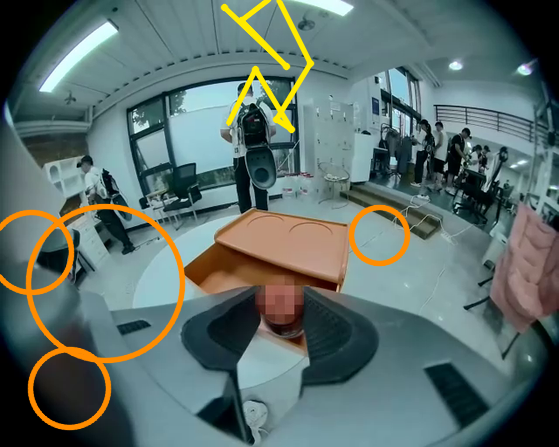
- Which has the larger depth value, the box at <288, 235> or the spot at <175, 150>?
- The spot at <175, 150>
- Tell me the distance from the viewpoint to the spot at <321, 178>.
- 2.39m
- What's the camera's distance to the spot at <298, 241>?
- 0.24m
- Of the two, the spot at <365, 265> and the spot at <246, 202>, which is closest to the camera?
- The spot at <365, 265>
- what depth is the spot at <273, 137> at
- 2.57m
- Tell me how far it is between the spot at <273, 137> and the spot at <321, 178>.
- 1.39m
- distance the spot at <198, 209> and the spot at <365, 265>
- 2.97m
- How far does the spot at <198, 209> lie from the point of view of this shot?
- 2.51m
